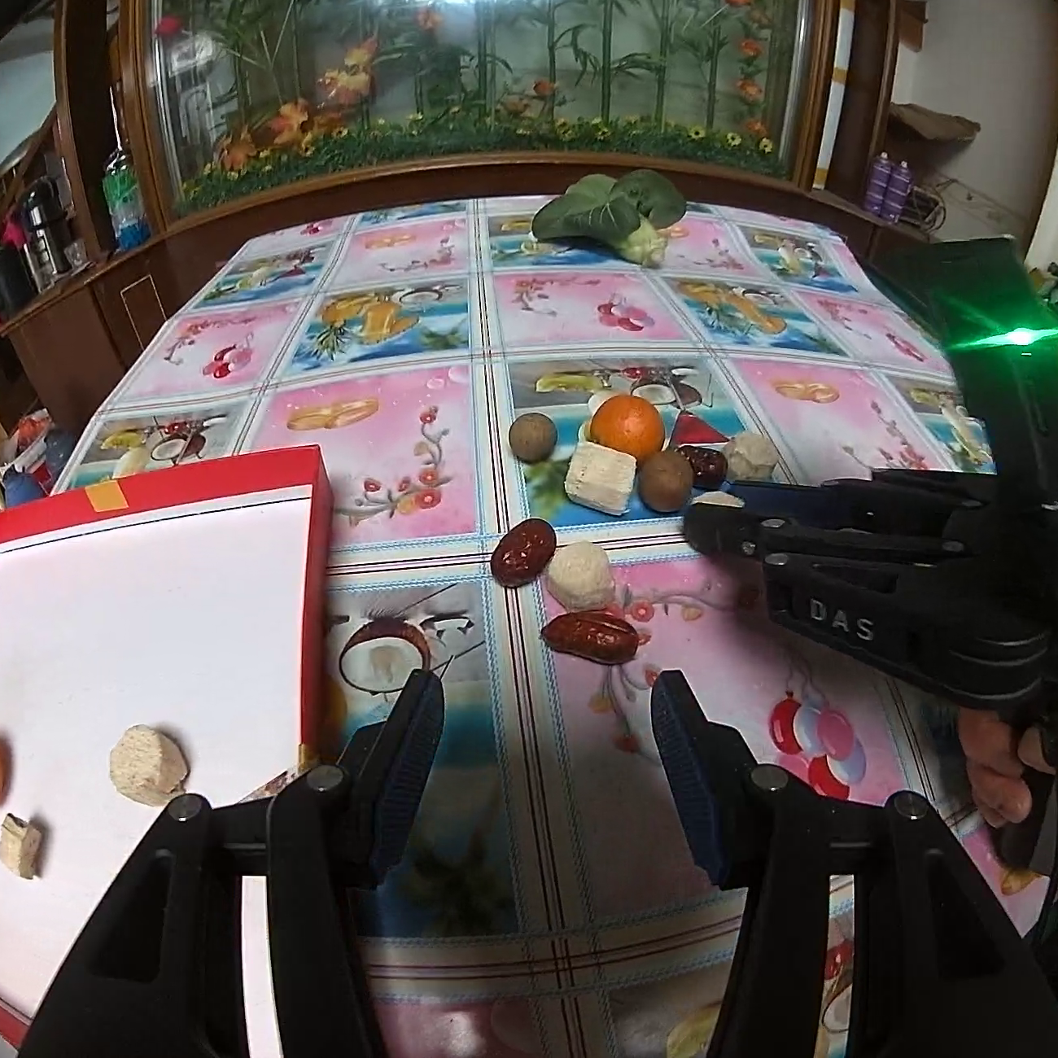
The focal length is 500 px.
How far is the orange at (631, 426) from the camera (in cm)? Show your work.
Actual size ≈ 3.2 cm
Opposite edges: (596, 410), (664, 441)
Apparent size = √((664 − 596)² + (441 − 410)²) = 75 px
Distance from the camera = focal length × actual size / apparent size = 500 × 3.2 / 75 = 21.3 cm
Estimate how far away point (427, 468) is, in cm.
22.8
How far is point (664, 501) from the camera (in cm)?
20.4
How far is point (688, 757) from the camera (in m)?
0.09
